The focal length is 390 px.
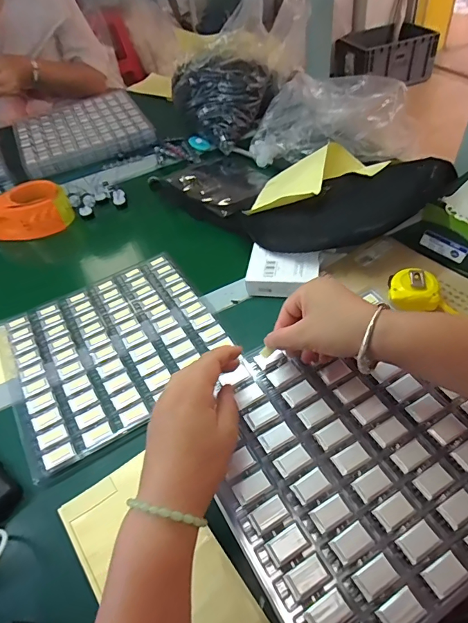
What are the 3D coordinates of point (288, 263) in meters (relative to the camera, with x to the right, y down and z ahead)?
(0.077, -0.063, 0.545)

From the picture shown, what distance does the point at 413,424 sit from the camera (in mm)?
332

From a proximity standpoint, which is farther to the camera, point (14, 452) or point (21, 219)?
point (21, 219)

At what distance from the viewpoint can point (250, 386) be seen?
404 millimetres

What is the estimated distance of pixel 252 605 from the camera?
30.3 cm

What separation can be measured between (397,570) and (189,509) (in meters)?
0.160

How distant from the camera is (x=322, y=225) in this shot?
1.888 ft

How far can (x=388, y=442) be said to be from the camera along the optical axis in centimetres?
32.5

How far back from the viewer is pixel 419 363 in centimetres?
30.4

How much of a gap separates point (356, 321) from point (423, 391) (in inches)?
4.40

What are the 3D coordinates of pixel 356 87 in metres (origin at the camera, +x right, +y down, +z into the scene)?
(0.193, -0.344, 0.638)

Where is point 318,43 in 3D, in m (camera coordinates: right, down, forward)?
(0.169, -0.519, 0.819)

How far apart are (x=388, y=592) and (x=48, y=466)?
1.139 feet

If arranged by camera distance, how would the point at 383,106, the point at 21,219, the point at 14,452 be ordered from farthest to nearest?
1. the point at 21,219
2. the point at 383,106
3. the point at 14,452

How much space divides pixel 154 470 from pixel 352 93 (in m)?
0.635

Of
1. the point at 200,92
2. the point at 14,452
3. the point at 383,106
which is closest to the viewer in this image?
the point at 14,452

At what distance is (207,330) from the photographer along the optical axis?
513mm

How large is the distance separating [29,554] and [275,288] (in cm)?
40.2

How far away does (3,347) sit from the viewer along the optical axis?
1.778 ft

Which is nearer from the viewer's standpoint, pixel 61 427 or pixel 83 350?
pixel 61 427

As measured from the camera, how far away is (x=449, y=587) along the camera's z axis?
0.247 m

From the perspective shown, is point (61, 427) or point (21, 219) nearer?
point (61, 427)

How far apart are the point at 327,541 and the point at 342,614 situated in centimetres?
4.7
